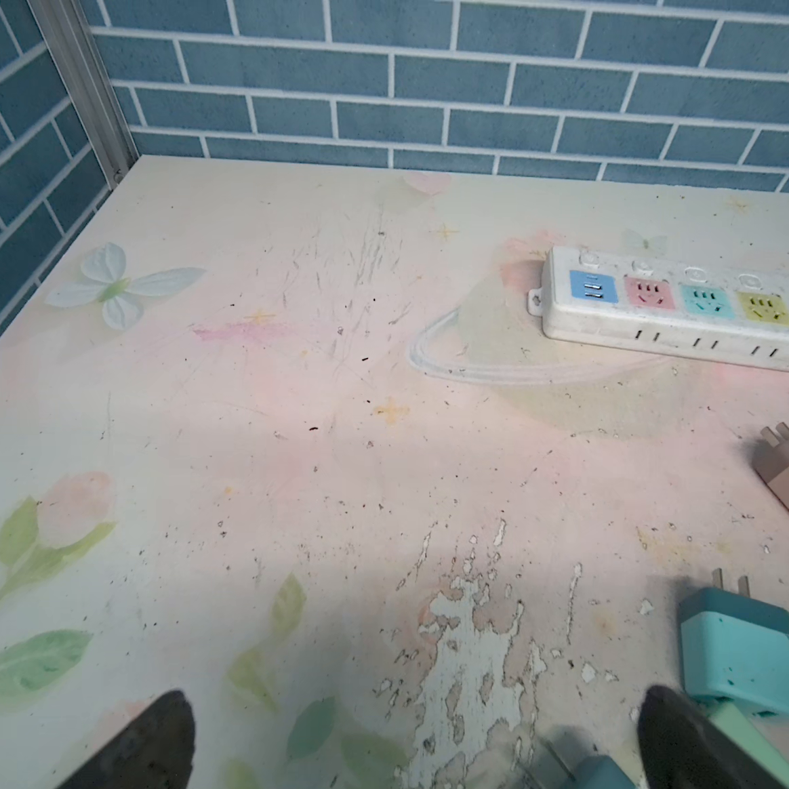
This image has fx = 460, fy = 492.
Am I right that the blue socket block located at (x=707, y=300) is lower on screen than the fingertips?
No.
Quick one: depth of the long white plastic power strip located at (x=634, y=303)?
Close to 330 millimeters.
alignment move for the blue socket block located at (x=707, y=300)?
Roughly 216 millimeters right and 19 millimeters up.
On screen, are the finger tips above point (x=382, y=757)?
Yes.
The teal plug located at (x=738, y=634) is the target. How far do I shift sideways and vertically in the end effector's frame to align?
The gripper should go 145 millimeters right and 78 millimeters down.
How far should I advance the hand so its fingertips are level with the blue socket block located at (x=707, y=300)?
The blue socket block located at (x=707, y=300): 278 millimeters.
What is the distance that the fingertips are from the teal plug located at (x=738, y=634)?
Distance is 184 millimeters.
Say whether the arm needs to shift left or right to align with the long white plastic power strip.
The long white plastic power strip? right.
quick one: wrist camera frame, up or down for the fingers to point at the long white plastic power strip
In the picture, up.
